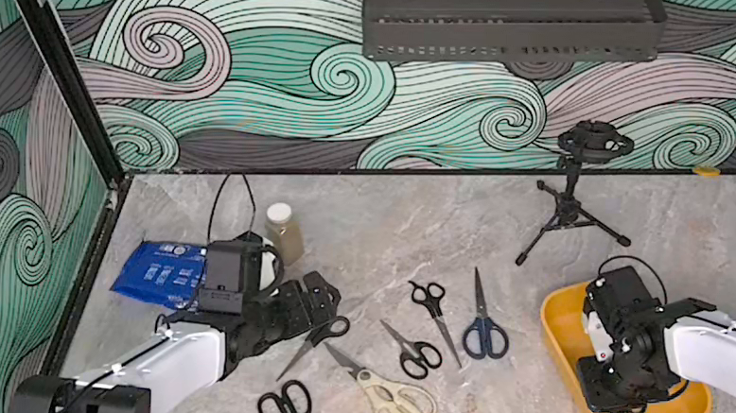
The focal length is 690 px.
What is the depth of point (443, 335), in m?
1.022
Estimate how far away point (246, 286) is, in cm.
77.1
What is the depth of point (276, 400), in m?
0.949
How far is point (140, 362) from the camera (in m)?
0.563
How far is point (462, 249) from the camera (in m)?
1.132
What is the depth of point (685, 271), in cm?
109.9
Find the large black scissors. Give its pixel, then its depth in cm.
(289, 411), 94.1 cm
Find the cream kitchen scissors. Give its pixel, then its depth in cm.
(394, 406), 93.8 cm
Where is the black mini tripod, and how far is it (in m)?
(590, 142), 0.887 m
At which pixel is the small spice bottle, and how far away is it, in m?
(286, 233), 1.048 m
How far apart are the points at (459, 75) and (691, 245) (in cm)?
47.6
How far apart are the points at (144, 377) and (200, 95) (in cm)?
71.5
